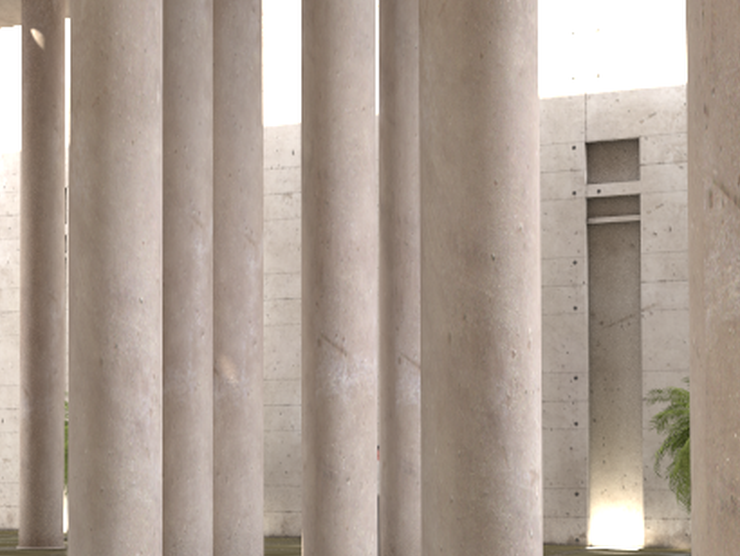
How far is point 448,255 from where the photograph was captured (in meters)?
10.6

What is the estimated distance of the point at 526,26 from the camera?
10.8 meters

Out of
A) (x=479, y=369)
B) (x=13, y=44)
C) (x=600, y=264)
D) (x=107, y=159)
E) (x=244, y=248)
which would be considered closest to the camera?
(x=479, y=369)

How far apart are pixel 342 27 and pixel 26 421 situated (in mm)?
13404

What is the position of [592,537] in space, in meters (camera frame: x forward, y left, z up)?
(29.36, -4.04, -4.73)

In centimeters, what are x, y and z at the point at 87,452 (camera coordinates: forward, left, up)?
(1301, 233, -143)

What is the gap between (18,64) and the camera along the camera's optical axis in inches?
1370

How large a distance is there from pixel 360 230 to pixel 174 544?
15.1ft

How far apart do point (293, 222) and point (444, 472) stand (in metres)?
21.8

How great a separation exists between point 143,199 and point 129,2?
1.64m

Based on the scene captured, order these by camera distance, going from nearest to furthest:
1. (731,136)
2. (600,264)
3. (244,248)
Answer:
1. (731,136)
2. (244,248)
3. (600,264)

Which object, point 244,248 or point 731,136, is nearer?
point 731,136

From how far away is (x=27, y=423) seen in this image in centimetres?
2783

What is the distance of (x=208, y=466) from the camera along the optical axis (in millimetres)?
18895

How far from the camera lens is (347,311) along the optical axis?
16589 millimetres

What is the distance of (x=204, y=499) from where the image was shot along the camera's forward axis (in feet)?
61.6

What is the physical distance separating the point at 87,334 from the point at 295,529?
18779 mm

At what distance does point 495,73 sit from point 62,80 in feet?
63.3

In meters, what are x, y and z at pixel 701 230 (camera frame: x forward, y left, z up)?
(7.40, -1.48, 0.21)

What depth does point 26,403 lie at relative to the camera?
27899mm

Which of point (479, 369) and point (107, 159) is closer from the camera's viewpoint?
point (479, 369)

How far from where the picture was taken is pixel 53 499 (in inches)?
1093
